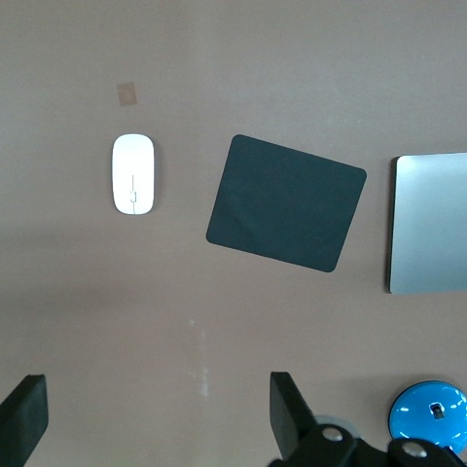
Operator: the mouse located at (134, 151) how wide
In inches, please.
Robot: Approx. 2.3 inches.
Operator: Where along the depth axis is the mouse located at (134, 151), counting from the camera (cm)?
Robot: Approx. 52.5 centimetres.
